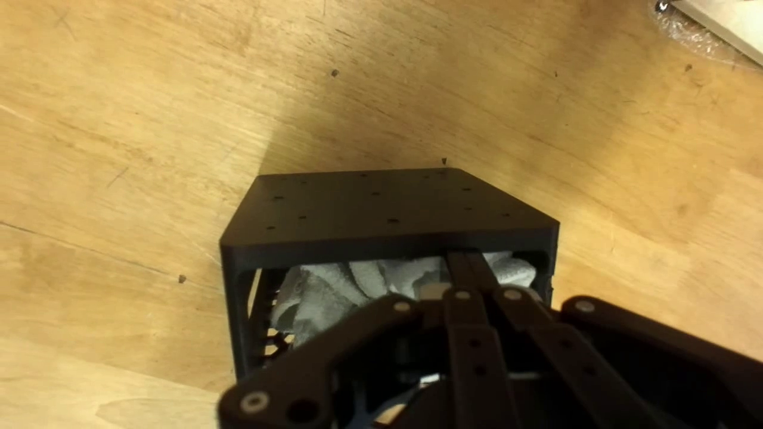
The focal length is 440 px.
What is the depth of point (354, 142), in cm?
28.8
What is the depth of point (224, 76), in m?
0.26
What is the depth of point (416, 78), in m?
0.28
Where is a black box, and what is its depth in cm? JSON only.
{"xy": [381, 205], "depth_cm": 20.5}
